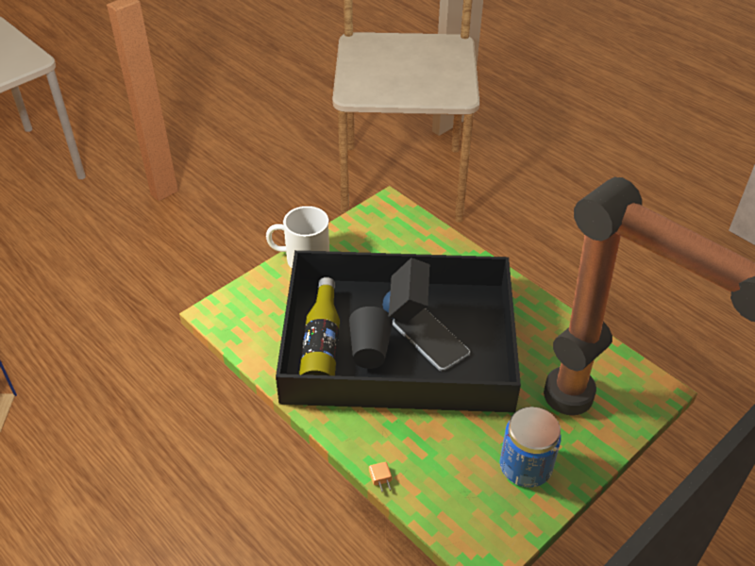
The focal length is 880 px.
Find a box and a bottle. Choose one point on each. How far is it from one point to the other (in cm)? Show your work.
Box: at (409, 291), depth ≈ 150.2 cm
Bottle: at (321, 333), depth ≈ 152.5 cm
Offset in the image plane ≈ 16.8 cm
Depth offset = 152.5 - 150.2 = 2.3 cm
Total distance = √(offset in the image plane² + depth offset²) = √(16.8² + 2.3²) = 17.0 cm
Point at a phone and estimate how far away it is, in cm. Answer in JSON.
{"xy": [433, 340], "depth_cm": 158.4}
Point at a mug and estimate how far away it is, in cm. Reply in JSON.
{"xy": [302, 225], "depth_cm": 173.2}
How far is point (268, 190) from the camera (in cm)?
305.1
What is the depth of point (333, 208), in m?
2.987
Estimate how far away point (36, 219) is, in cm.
293.8
